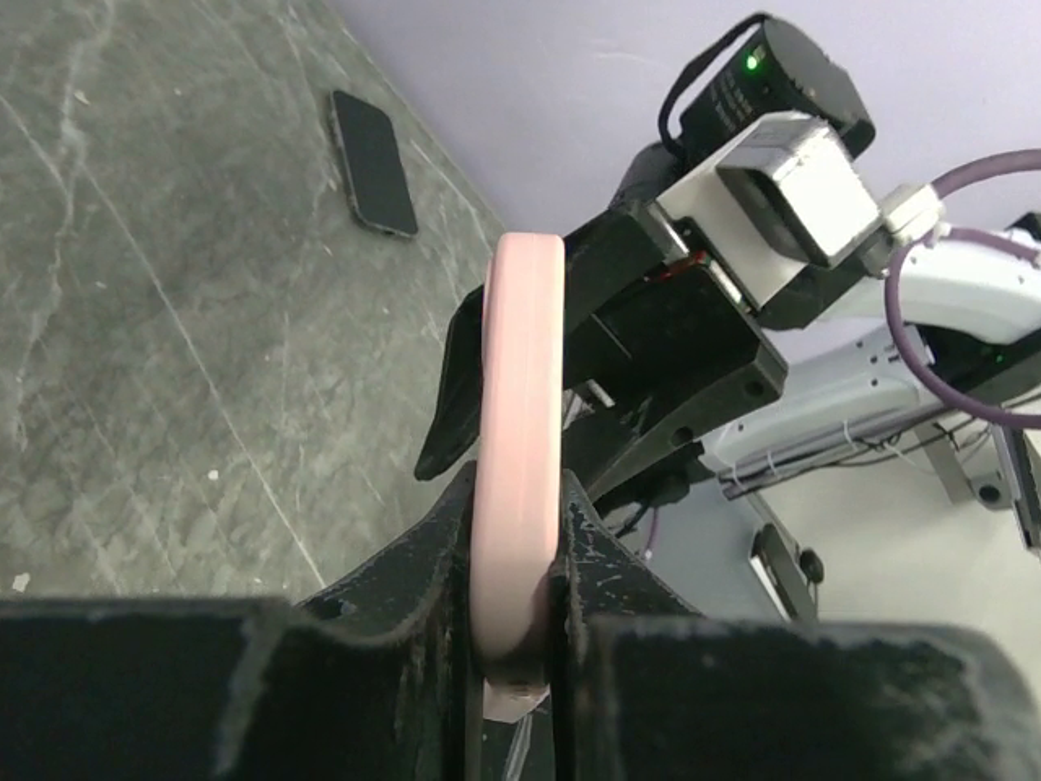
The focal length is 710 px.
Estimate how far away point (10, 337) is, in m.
0.37
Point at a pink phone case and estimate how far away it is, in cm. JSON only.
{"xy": [514, 519], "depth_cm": 9.7}
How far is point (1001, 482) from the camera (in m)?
0.89
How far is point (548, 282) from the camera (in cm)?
11.5
